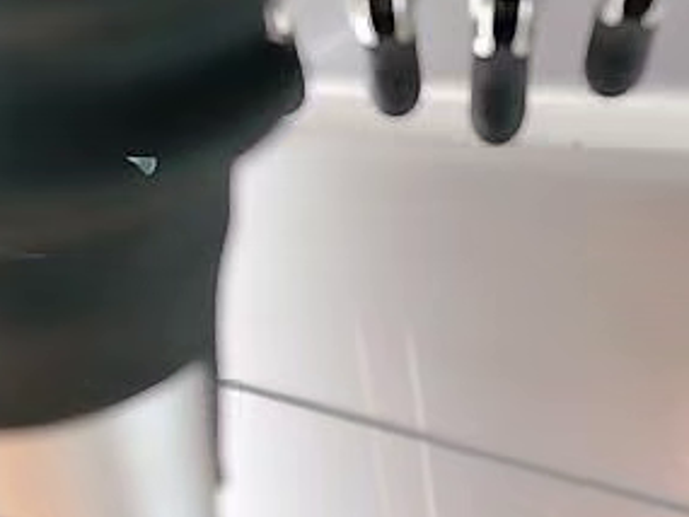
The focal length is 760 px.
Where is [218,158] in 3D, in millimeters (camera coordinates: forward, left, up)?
(67, 11, 9)

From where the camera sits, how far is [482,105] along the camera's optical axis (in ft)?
0.643

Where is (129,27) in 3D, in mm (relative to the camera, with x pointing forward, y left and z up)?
(59, 16, 17)

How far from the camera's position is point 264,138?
7.3cm

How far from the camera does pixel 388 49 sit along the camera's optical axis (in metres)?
0.181

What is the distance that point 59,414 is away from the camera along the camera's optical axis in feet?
0.226

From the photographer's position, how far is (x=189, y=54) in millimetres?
63

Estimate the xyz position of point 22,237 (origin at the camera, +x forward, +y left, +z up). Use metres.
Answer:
(0.061, 0.025, 0.001)

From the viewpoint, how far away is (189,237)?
6.8cm

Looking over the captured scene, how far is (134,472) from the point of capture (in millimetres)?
74

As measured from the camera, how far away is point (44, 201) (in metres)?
0.060

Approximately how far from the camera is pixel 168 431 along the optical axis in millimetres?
75
